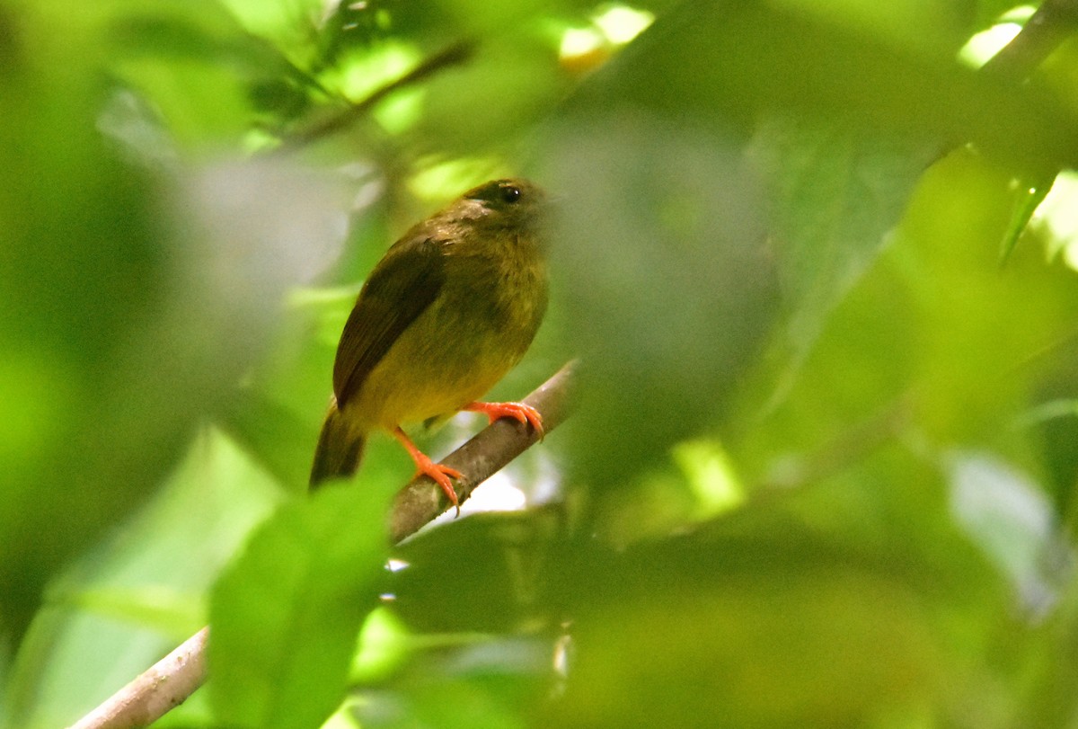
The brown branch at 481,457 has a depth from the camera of 0.450 metres.
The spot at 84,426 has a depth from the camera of 0.219 metres.
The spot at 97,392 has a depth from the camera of 0.220 metres.
